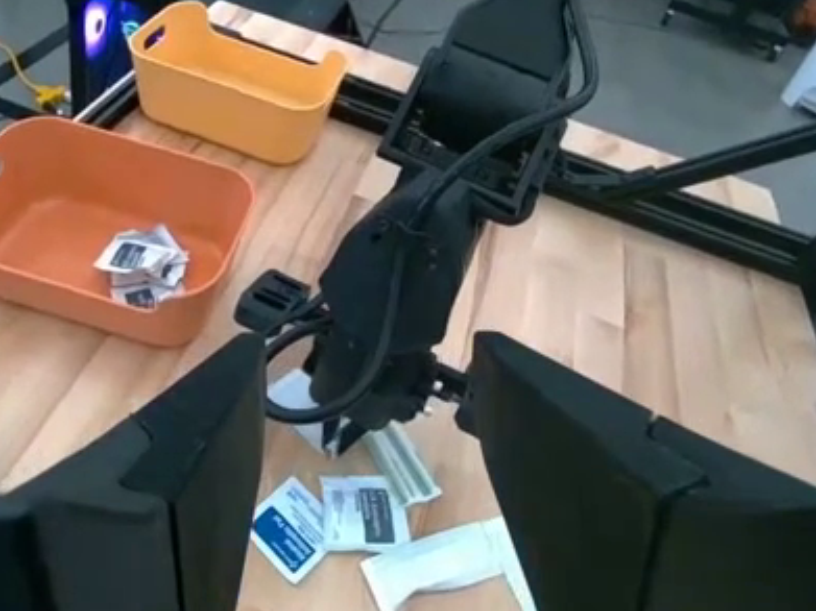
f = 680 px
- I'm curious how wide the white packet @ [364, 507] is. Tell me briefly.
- About 53 millimetres, judging by the image.
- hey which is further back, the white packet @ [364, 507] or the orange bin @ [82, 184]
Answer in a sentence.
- The orange bin is the more distant one.
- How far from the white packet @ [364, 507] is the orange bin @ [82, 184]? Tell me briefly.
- Estimated: 344 millimetres.
